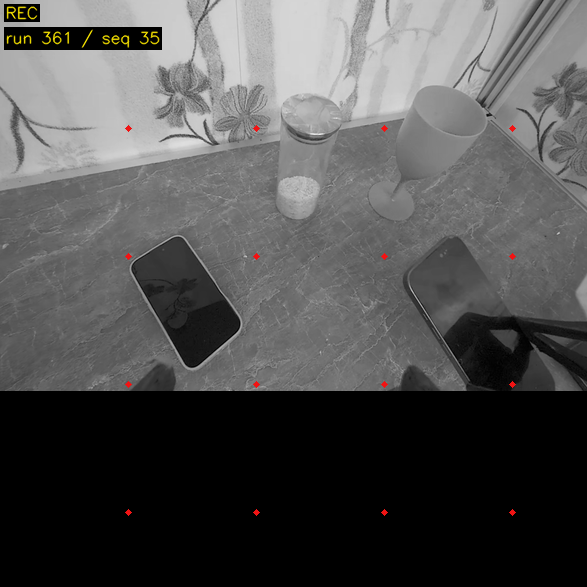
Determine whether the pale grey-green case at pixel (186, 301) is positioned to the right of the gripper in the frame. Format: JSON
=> {"result": false}
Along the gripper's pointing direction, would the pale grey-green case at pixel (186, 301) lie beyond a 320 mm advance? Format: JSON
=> {"result": false}
